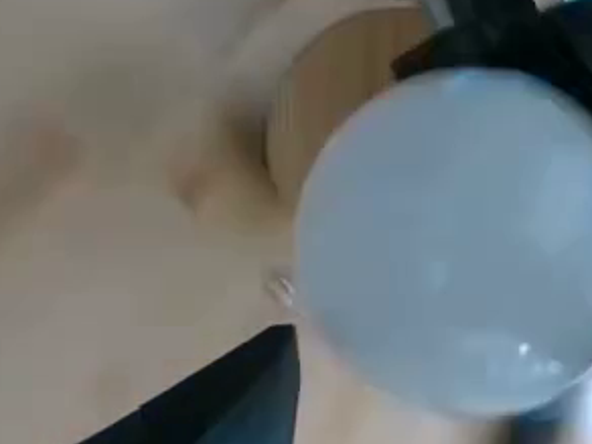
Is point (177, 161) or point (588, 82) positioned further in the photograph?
point (177, 161)

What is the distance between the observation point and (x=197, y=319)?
0.342m

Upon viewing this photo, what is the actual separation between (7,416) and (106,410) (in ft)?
0.132

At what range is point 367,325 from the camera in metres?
0.106

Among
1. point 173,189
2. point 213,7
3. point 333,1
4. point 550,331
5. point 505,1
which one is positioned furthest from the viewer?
point 333,1

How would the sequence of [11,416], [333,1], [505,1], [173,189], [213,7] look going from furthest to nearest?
[333,1] > [213,7] > [173,189] > [11,416] > [505,1]

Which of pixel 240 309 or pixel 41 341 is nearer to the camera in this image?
pixel 41 341

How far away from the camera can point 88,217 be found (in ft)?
1.041

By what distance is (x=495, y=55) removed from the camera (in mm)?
232

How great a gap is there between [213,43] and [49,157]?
0.118m

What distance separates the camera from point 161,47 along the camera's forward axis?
359 millimetres

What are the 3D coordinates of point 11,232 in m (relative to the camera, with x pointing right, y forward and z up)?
(-0.116, 0.296, -0.004)

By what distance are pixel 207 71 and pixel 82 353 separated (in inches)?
6.47

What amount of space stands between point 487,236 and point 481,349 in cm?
1.8

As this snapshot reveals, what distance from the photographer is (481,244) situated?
0.327ft

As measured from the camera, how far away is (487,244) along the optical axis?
3.92 inches

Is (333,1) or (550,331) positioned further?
(333,1)

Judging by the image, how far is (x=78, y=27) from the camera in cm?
33.2

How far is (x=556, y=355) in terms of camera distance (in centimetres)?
9.9

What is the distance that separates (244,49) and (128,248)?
0.462 feet

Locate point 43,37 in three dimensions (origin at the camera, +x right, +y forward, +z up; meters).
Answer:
(-0.111, 0.320, 0.083)

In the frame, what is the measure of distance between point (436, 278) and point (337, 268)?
0.64 inches

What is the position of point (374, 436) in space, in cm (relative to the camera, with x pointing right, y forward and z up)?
(5.0, 40.5, -13.4)
